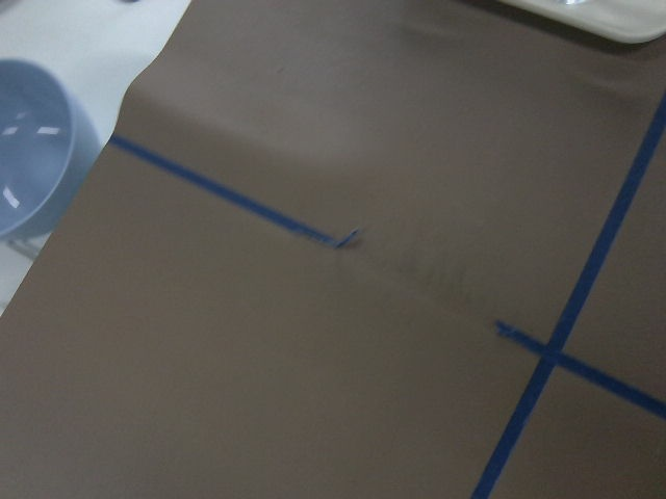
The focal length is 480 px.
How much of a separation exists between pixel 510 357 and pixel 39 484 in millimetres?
362

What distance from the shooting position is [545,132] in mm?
357

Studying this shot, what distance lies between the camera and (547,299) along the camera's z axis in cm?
33.1

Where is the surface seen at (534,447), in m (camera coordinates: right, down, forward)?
(0.129, 0.125, 0.310)

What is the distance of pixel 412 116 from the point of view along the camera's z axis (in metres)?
0.379

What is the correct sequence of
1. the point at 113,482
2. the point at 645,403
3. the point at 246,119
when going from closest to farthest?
the point at 645,403, the point at 113,482, the point at 246,119

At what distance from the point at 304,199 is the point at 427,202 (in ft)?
0.310

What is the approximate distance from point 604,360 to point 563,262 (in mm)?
69

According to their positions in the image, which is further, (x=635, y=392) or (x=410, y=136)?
(x=410, y=136)

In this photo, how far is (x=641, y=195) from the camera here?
33.4 centimetres

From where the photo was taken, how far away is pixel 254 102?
40.8 centimetres

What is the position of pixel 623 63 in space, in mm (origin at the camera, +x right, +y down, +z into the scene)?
(216, -140, 358)

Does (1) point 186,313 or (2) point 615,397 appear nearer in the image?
(2) point 615,397

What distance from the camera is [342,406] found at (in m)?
0.338

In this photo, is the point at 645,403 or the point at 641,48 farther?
the point at 641,48

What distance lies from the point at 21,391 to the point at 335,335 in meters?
0.259

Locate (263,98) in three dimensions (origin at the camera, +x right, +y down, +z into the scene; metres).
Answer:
(-0.059, -0.130, 0.407)

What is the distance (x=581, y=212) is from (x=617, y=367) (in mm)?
107

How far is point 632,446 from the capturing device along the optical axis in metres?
0.300

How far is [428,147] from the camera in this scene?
0.371 meters

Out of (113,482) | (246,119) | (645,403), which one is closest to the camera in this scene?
(645,403)

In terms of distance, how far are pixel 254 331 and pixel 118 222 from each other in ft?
0.503

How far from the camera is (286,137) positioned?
1.296 ft
